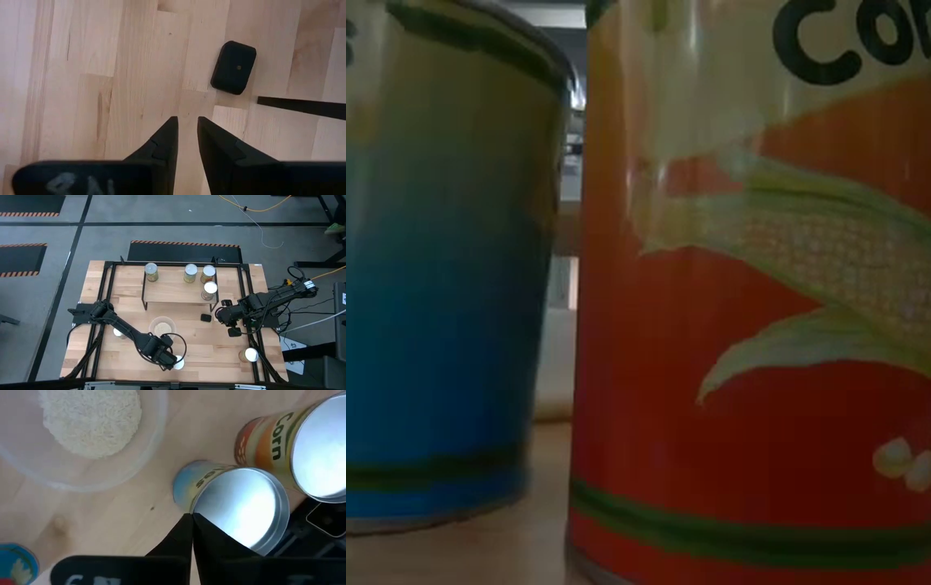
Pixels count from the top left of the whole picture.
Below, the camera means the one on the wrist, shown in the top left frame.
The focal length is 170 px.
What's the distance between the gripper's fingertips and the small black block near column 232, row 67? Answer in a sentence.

The fingertips are 0.134 meters from the small black block near column 232, row 67.

